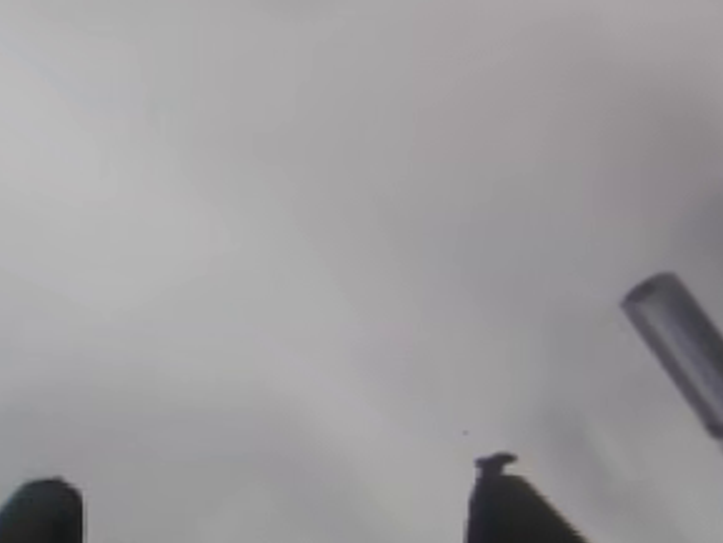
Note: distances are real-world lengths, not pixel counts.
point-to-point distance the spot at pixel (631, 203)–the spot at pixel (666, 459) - 6.4 cm
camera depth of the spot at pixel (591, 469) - 30.4 cm
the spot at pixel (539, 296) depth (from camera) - 29.9 cm
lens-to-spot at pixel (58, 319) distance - 26.0 cm
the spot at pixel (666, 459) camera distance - 31.5 cm
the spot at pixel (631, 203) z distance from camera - 30.9 cm
